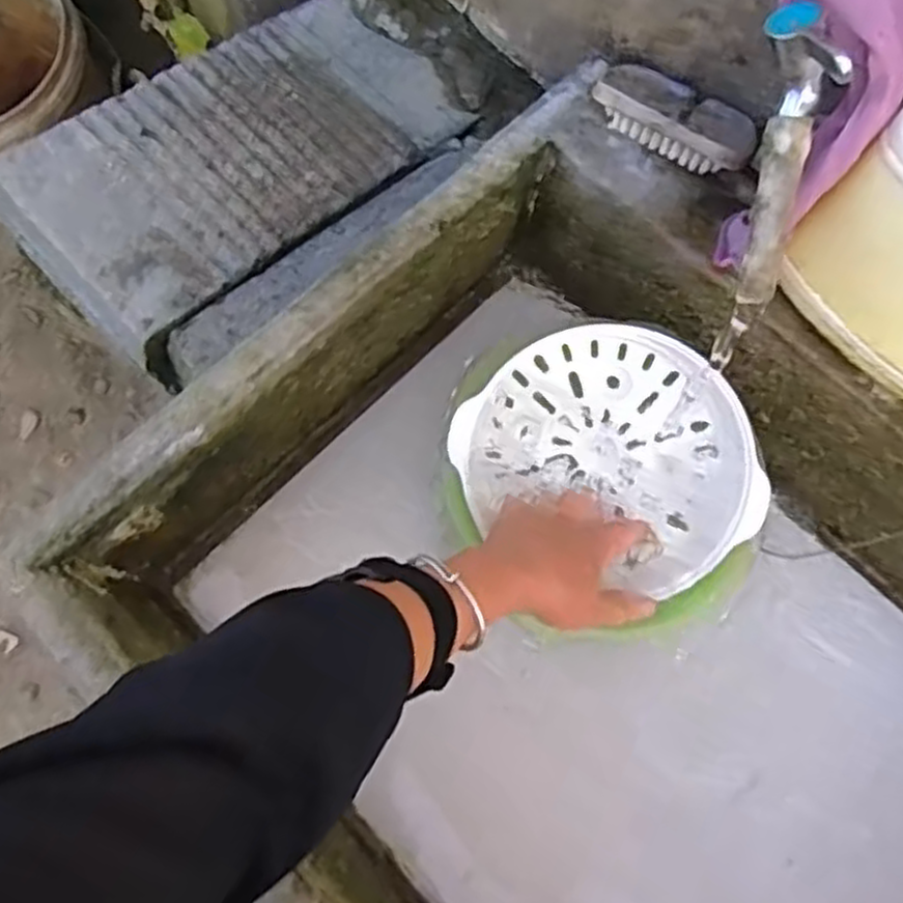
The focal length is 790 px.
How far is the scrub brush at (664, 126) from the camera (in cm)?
58.2
